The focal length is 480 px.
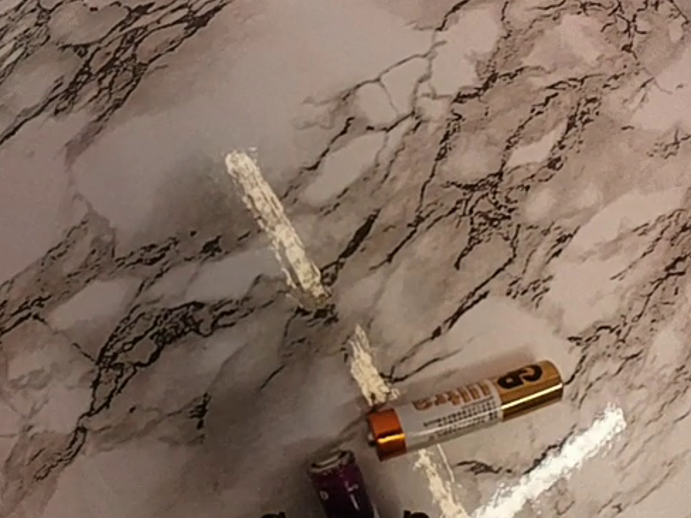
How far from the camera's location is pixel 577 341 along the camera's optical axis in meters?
0.105

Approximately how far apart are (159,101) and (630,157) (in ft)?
0.409

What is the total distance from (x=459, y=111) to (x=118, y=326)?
0.312 ft

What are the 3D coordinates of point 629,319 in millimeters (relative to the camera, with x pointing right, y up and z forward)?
(73, -15, 107)

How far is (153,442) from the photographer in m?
0.095

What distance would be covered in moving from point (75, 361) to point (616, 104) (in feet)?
0.513

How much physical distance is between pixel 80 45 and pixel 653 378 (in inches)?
7.00

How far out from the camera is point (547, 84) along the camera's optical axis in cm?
11.6

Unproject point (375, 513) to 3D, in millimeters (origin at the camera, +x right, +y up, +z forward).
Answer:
(7, -55, 93)

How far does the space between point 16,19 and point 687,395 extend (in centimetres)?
22.3

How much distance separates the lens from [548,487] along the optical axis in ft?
0.326

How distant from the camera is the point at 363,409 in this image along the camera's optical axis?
0.100 meters

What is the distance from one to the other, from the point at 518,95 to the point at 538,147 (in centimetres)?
1.5

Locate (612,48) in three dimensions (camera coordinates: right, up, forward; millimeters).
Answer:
(80, 65, 120)

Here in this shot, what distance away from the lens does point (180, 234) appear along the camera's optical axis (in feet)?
0.337

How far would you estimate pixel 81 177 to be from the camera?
10.3 cm

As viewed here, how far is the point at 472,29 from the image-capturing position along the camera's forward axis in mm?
117

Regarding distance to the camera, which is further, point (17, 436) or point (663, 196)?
point (663, 196)

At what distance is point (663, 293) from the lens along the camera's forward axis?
0.109m
